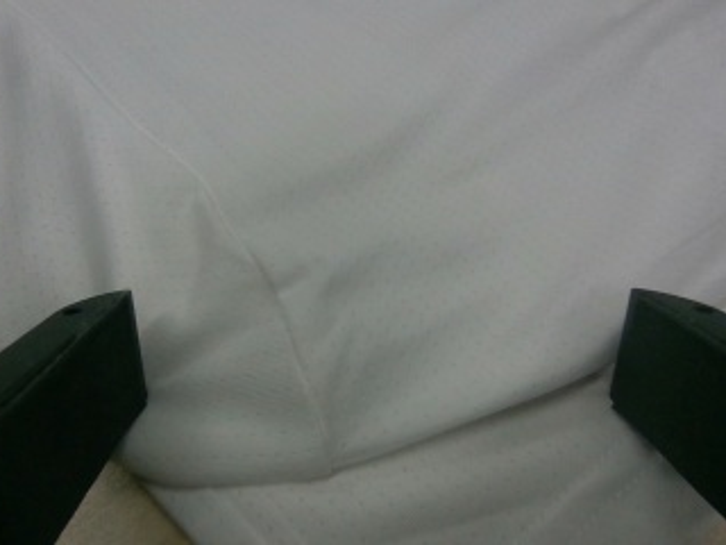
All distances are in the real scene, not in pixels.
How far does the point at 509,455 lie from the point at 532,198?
64 mm

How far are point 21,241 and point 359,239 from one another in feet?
0.239

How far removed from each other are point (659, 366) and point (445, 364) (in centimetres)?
3.7

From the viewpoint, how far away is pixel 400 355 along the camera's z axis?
0.337 ft

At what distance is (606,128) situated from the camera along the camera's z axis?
15.0 centimetres

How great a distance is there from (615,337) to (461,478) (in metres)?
0.045

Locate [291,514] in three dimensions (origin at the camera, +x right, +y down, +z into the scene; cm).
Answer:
(-1.3, 4.5, 9.1)

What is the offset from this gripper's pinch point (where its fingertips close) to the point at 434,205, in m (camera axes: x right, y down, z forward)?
(0.014, -0.024, 0.010)

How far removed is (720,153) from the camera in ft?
0.490

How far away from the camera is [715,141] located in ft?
0.495

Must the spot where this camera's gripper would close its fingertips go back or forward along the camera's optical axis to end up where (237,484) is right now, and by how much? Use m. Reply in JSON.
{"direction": "back", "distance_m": 0.021}

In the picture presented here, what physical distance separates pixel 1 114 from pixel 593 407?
0.535 ft

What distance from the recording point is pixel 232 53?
0.474 feet

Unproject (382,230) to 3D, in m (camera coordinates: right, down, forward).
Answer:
(0.004, -0.010, 0.117)

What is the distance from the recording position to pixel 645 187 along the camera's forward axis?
0.131 m

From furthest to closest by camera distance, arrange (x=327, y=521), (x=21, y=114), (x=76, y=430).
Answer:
1. (x=21, y=114)
2. (x=327, y=521)
3. (x=76, y=430)

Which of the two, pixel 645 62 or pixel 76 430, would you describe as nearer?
pixel 76 430

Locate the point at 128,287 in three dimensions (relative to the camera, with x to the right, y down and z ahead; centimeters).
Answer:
(-4.9, 0.3, 10.0)

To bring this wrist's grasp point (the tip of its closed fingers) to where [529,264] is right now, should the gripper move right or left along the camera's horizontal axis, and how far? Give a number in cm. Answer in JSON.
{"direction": "right", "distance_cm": 3.5}

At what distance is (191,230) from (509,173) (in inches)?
3.21

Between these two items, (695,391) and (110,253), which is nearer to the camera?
(695,391)

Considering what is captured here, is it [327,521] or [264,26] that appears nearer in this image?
[327,521]

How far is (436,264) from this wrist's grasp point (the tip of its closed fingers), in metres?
0.016

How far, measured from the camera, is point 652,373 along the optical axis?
8.8 cm

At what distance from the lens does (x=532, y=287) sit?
0.112 metres

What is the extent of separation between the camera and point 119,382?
0.267ft

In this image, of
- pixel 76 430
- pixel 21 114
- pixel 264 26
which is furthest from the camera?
pixel 264 26
